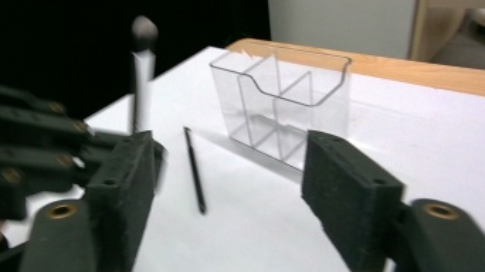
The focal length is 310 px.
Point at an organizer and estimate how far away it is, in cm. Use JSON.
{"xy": [281, 84], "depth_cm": 33.4}
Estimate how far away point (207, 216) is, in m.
0.30
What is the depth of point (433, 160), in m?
0.28
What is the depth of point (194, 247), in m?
0.27
